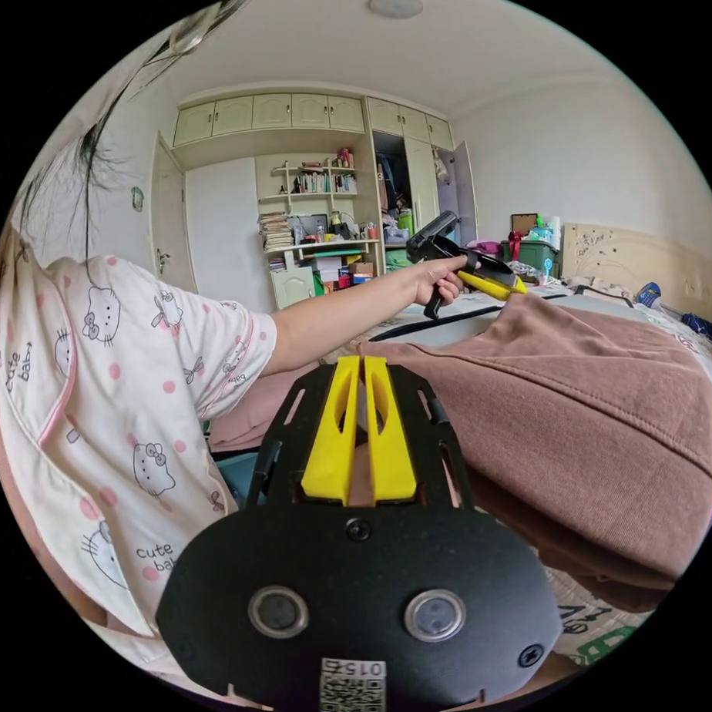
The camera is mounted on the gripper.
Which object, pixel (468, 233) or pixel (234, 217), has more distance to the camera?
Options: pixel (468, 233) | pixel (234, 217)
=> pixel (468, 233)
Which object, pixel (510, 257) or pixel (468, 187), has more distance to the camera?
Options: pixel (510, 257) | pixel (468, 187)
=> pixel (468, 187)
How far off is pixel (236, 274) from whoever took this picture?
Options: 14.9 ft | 22.5 ft | 9.9 ft
=> 9.9 ft
Range to pixel (287, 261)?
Options: 15.7 ft | 9.0 ft
=> 9.0 ft
How far into the scene is pixel (320, 233), counting from the camera?
Options: 13.8 ft | 20.6 ft | 9.2 ft | 6.2 ft
=> 9.2 ft
Can you estimate how far pixel (320, 233) is from pixel (468, 233)?
Options: 8.5 ft | 16.6 ft
=> 8.5 ft
